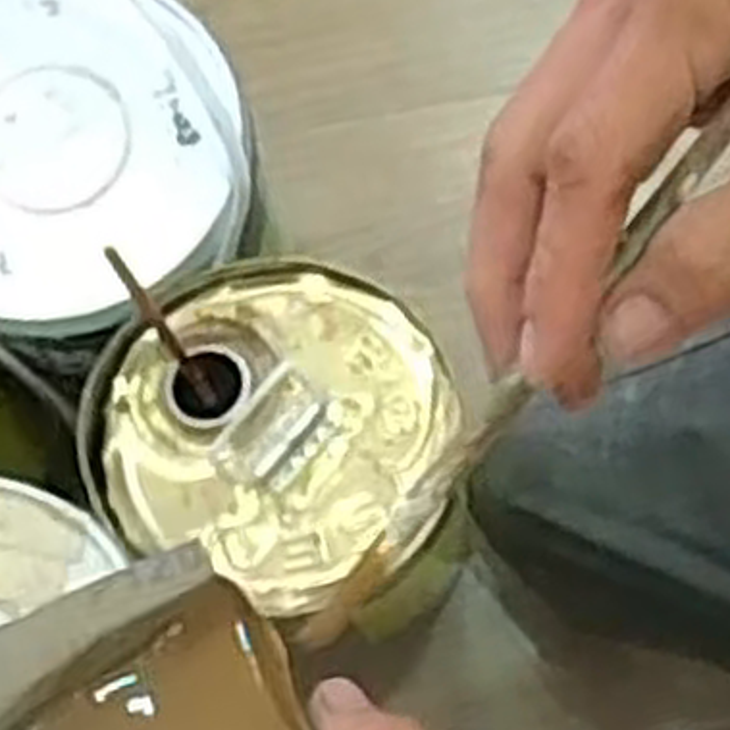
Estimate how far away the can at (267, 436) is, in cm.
74.1
